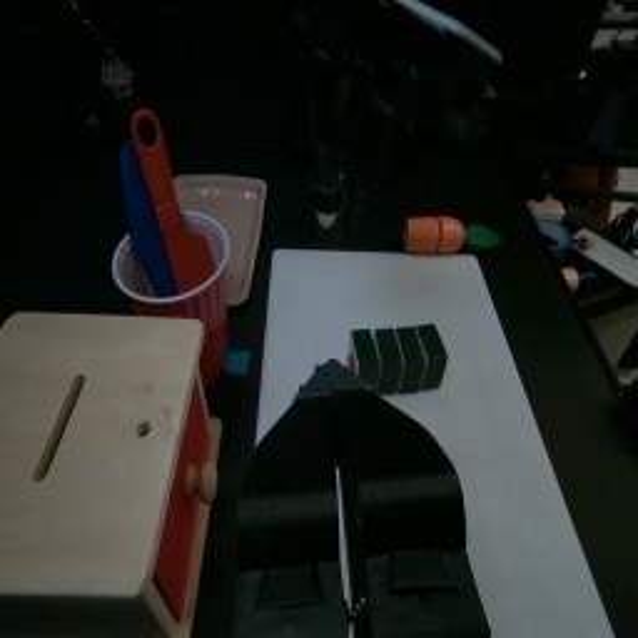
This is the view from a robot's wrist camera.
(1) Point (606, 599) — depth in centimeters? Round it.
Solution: It's 27 cm away.
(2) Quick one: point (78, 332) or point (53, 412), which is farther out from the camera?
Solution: The farther one is point (78, 332).
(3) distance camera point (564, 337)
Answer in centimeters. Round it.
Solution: Point (564, 337) sits about 41 cm away.
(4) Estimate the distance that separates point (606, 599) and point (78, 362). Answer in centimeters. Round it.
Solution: I'd say 39 cm.
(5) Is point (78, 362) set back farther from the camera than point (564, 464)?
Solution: Nope
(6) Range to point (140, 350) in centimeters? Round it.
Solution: Point (140, 350) sits about 26 cm away.
